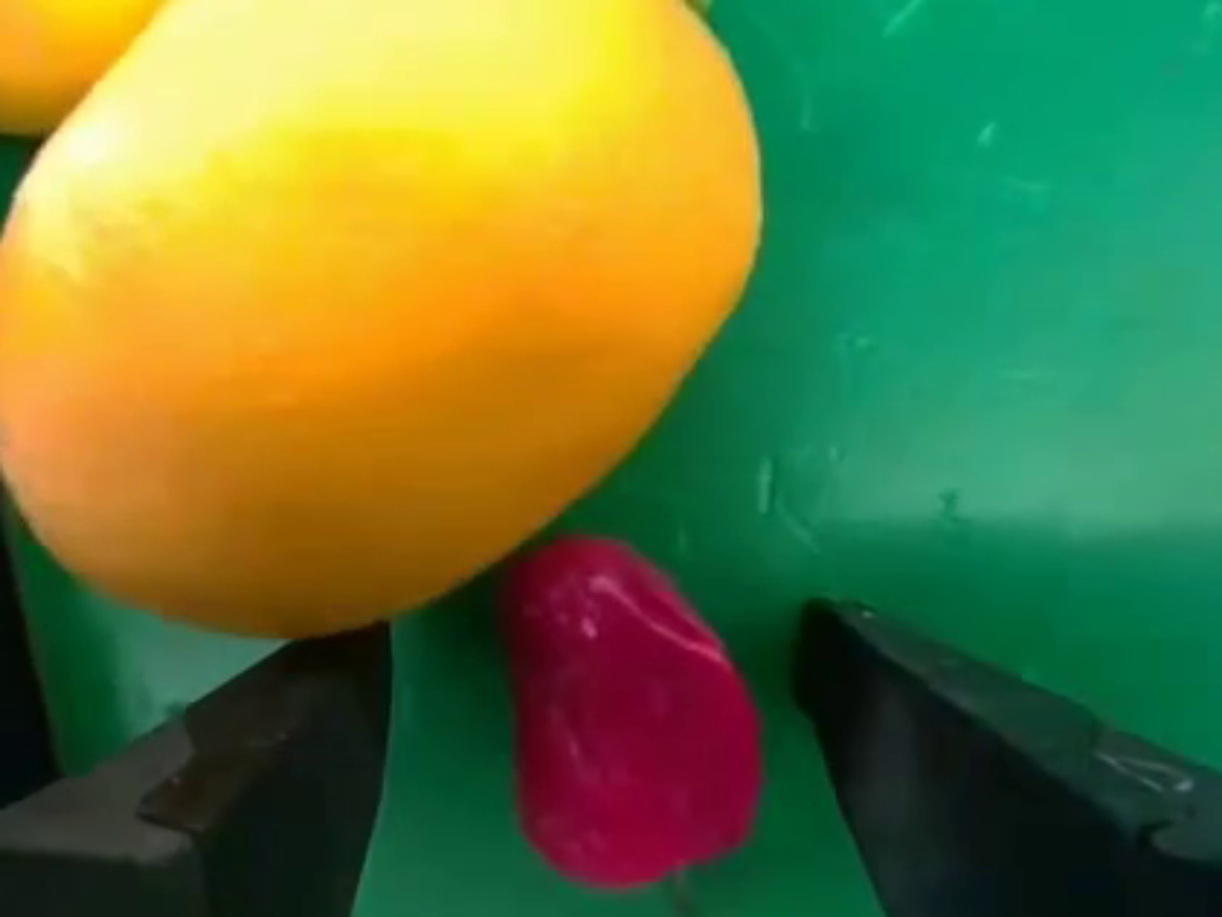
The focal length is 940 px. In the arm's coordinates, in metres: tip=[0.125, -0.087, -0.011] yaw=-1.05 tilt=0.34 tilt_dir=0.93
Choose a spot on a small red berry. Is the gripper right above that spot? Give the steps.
Small red berry: pixel (628, 715)
Where the gripper would land: (606, 636)
Error right in the image ≈ 0.003 m
Error up in the image ≈ -0.003 m
Image right, in the arm's axes = (cos(yaw), sin(yaw)) = (cos(-1.05), sin(-1.05)) = (0.498, -0.867)
Image up, in the arm's axes = (-sin(yaw), cos(yaw)) = (0.867, 0.498)
Move = error right × image right + error up × image up = 0.003 × (0.498, -0.867) + (-0.003) × (0.867, 0.498) = (-0.001, -0.004) m
New position = tip + move = (0.125, -0.087) + (-0.001, -0.004) = (0.124, -0.091) m
Length of the move = √((-0.001)² + (-0.004)²) = 0.004 m
Lined up (within 0.02 m)? 0.004 < 0.02, so yes
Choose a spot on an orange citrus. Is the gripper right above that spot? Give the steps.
Orange citrus: pixel (367, 262)
Where the gripper would land: (606, 636)
Error right in the image ≈ -0.013 m
Error up in the image ≈ 0.035 m
Image right, in the arm's axes = (cos(yaw), sin(yaw)) = (cos(-1.05), sin(-1.05)) = (0.498, -0.867)
Image up, in the arm's axes = (-sin(yaw), cos(yaw)) = (0.867, 0.498)
Move = error right × image right + error up × image up = -0.013 × (0.498, -0.867) + 0.035 × (0.867, 0.498) = (0.024, 0.029) m
New position = tip + move = (0.125, -0.087) + (0.024, 0.029) = (0.149, -0.058) m
Length of the move = √(0.024² + 0.029²) = 0.038 m
Lined up (within 0.02 m)? 0.038 ≥ 0.02, so no
